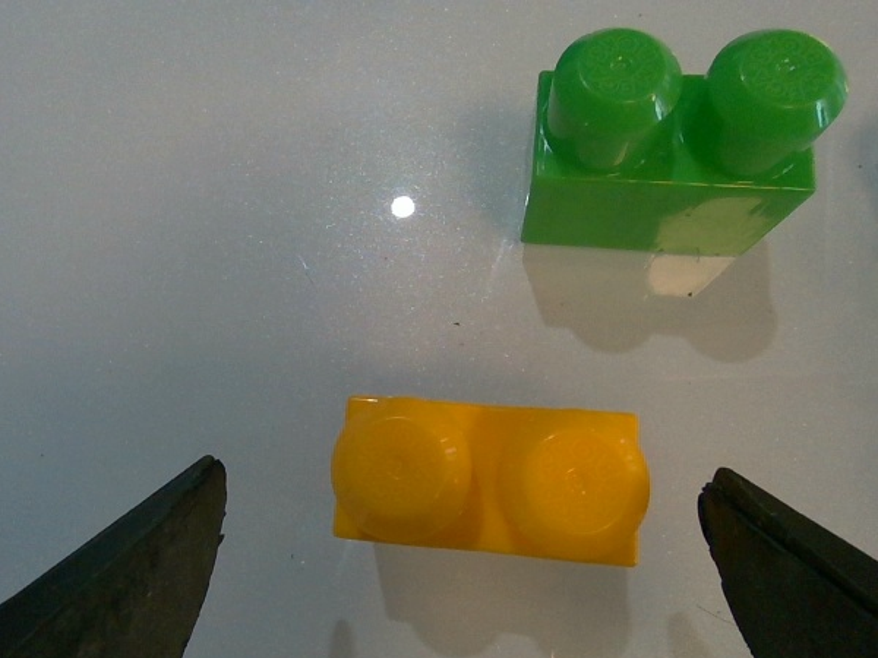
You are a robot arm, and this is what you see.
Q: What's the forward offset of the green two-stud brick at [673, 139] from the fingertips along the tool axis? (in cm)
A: 6.3 centimetres
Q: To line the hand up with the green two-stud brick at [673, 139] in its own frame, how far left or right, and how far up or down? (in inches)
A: right by 2.1 inches, then up by 1.8 inches
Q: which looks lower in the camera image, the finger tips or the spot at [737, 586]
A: the spot at [737, 586]
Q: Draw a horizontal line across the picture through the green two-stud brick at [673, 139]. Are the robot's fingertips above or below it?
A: below
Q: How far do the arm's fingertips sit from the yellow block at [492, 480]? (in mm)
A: 18 millimetres
